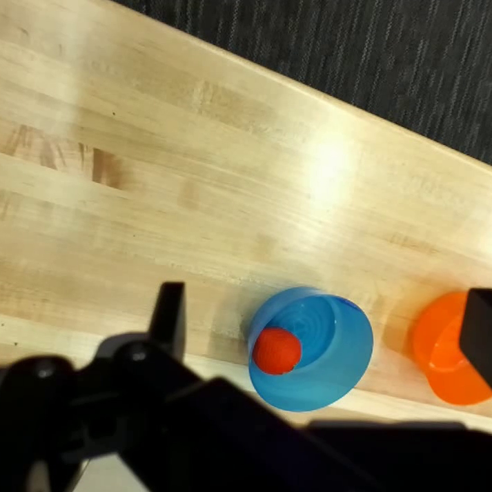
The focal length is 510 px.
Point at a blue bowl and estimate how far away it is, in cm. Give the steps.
Location: (336, 366)
Endpoints: (248, 349), (372, 349)
Span in pixels = 372 - 248 = 124 px
Real span ≈ 11.9 cm
Distance from the camera = focal length · real span / span in pixels = 510 · 11.9 / 124 = 48.9 cm
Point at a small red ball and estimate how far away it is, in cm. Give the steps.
Location: (277, 350)
Endpoints: (256, 342), (298, 362)
Span in pixels = √((298 - 256)² + (362 - 342)²) = 47 px
Real span ≈ 4.1 cm
Distance from the camera = focal length · real span / span in pixels = 510 · 4.1 / 47 = 44.5 cm
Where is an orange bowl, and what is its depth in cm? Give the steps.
Location: (443, 332)
Endpoints: (431, 301), (460, 405)
Span in pixels = √((460 - 431)² + (405 - 301)²) = 108 px
Real span ≈ 11.2 cm
Distance from the camera = focal length · real span / span in pixels = 510 · 11.2 / 108 = 52.9 cm
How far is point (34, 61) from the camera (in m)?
0.367
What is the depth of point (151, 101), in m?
0.396
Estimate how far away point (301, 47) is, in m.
1.431
